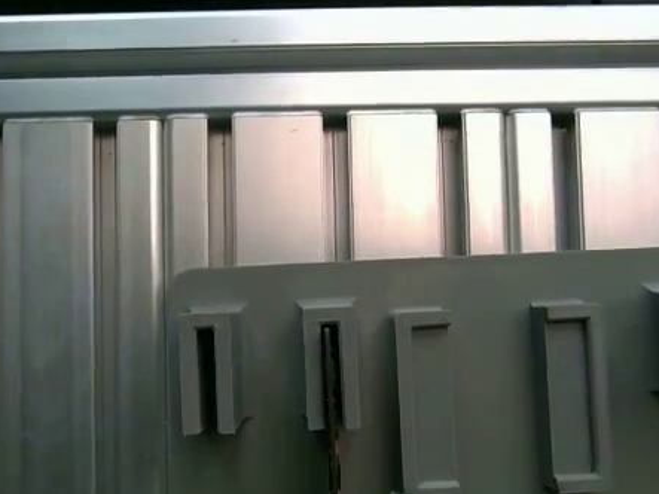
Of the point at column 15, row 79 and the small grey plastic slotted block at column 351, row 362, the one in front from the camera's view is the small grey plastic slotted block at column 351, row 362.
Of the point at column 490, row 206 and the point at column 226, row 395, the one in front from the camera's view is the point at column 226, row 395.
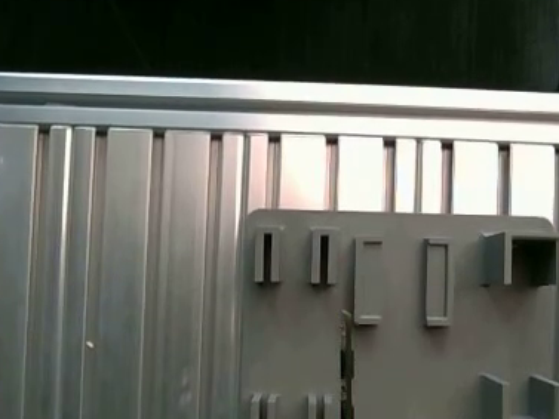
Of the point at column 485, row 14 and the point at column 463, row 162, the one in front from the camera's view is the point at column 463, row 162.
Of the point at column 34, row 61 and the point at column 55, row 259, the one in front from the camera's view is the point at column 55, row 259.
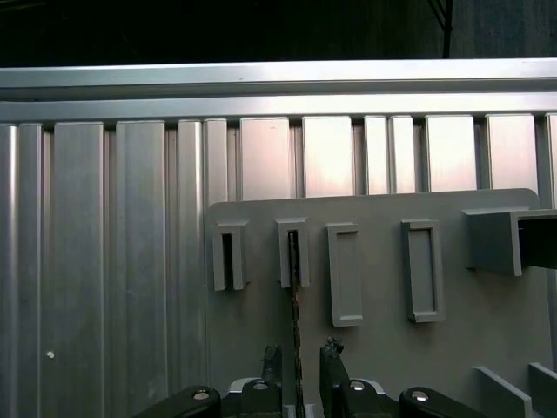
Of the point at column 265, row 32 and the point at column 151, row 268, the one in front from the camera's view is the point at column 151, row 268.
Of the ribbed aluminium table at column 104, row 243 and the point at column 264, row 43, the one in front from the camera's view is the ribbed aluminium table at column 104, row 243.
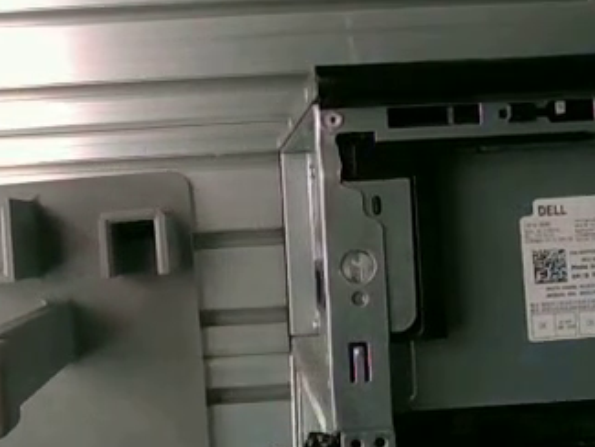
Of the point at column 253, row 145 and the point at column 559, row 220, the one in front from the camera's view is the point at column 559, row 220.
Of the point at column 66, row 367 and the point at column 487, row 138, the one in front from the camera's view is the point at column 487, row 138.
